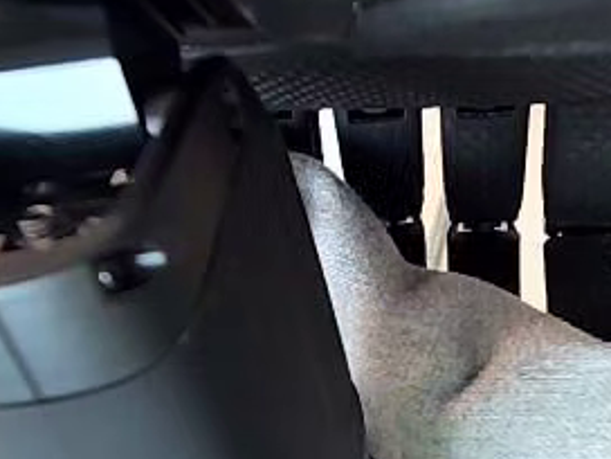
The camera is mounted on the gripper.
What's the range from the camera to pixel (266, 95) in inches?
approx. 2.9 inches
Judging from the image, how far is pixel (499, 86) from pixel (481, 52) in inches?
approx. 0.7 inches
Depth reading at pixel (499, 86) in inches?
approx. 2.8 inches
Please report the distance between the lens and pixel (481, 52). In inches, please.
approx. 2.1 inches
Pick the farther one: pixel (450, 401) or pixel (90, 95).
pixel (450, 401)
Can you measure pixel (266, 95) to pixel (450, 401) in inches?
approx. 1.7 inches
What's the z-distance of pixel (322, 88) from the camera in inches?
approx. 2.9 inches
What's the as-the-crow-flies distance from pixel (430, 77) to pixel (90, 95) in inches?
approx. 1.4 inches
